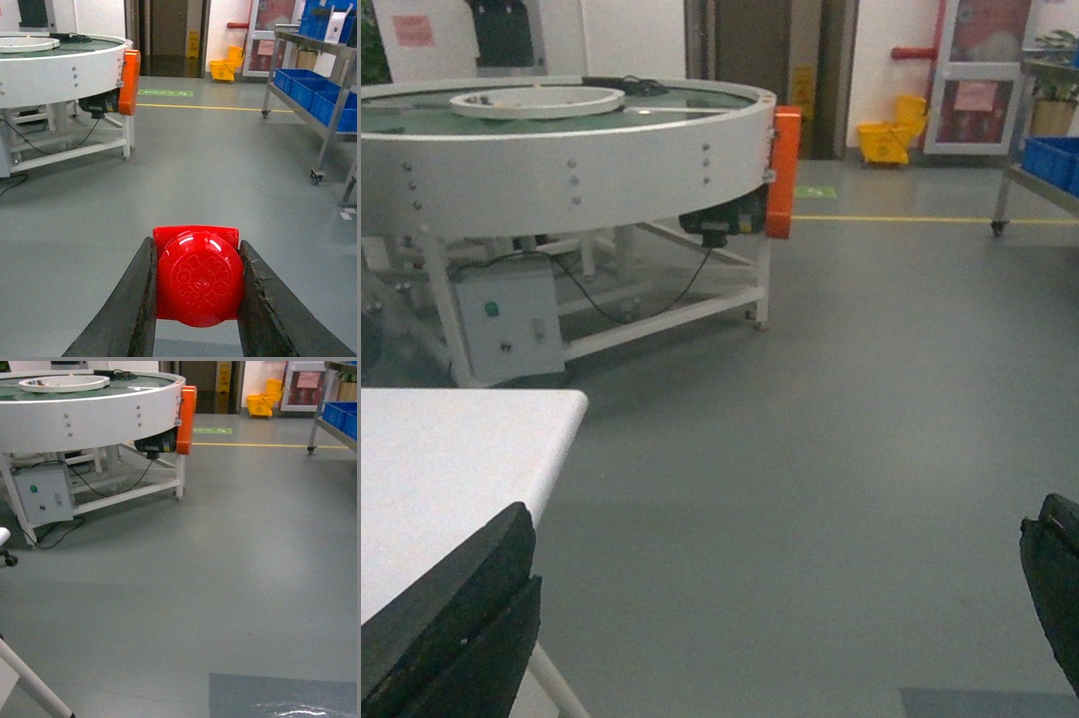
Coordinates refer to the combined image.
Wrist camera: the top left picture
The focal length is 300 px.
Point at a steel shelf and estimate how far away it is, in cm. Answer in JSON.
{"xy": [309, 112], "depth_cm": 236.4}
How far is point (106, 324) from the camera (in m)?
0.067
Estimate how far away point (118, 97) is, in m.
2.053
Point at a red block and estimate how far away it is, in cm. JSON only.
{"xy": [199, 279], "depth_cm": 8.3}
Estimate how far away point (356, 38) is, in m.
1.875
